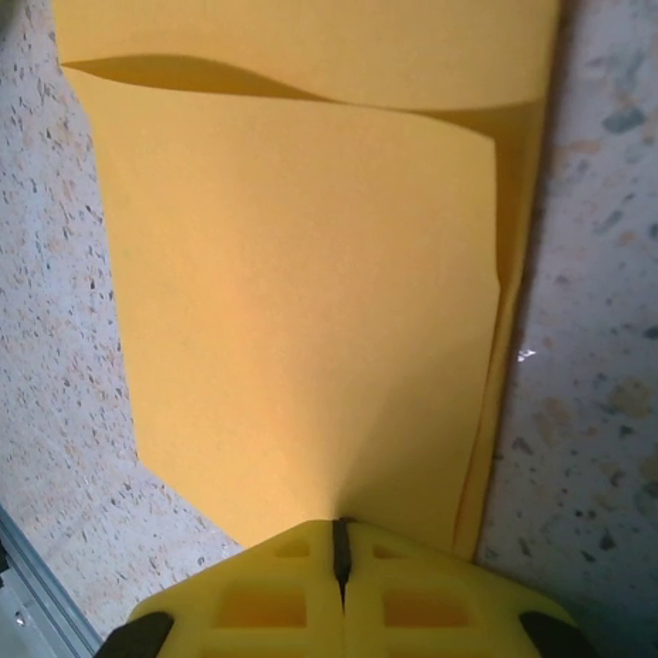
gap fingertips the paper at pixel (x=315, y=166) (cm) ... 6.2
